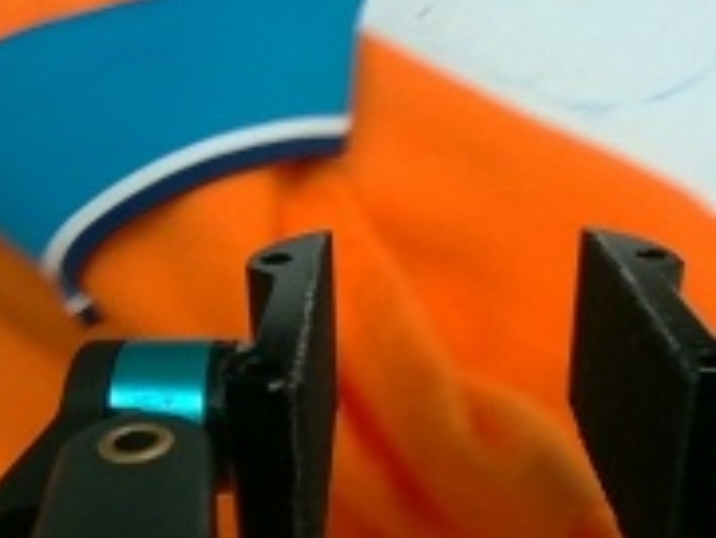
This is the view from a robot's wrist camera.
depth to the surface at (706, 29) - 9.5 in
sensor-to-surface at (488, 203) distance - 7.3 in
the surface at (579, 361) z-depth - 4.5 in
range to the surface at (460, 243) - 7.2 in
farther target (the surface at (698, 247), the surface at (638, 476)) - The surface at (698, 247)
